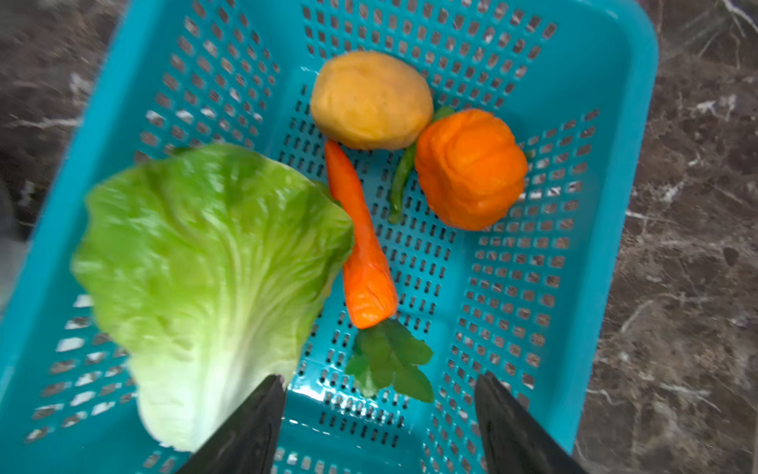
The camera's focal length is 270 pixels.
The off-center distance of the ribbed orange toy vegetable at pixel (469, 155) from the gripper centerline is 0.060 m right.
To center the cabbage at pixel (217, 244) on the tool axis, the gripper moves 0.073 m left and 0.029 m up.
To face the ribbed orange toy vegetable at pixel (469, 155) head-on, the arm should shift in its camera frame up.
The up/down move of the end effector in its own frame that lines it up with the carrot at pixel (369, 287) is 0.031 m down.
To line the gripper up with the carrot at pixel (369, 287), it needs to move 0.003 m left.
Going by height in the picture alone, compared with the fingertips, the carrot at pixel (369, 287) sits higher.
